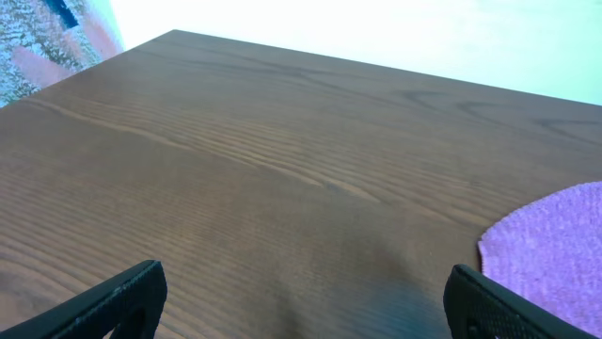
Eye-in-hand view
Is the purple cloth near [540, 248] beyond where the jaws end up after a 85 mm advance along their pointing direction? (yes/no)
yes
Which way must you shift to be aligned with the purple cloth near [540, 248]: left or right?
right
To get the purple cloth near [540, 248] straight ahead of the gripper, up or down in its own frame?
down
